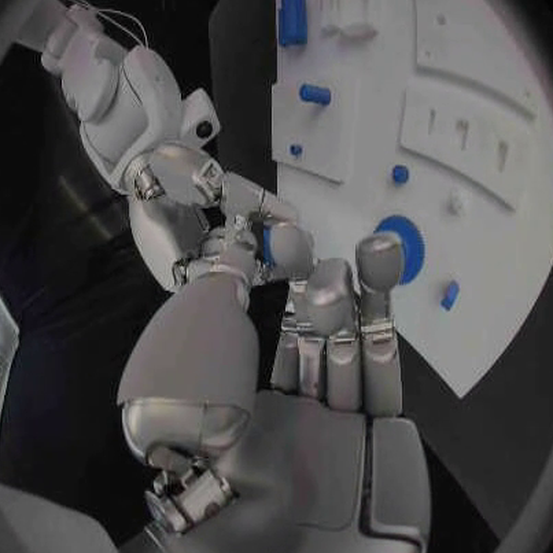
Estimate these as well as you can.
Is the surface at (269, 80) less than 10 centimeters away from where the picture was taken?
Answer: no
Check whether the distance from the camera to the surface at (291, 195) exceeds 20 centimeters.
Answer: yes
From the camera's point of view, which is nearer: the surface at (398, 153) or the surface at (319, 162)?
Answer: surface at (398, 153)
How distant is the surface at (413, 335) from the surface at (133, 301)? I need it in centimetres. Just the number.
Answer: 111.5
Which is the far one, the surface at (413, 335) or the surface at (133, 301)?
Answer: surface at (133, 301)
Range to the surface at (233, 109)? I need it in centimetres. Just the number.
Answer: 38.6
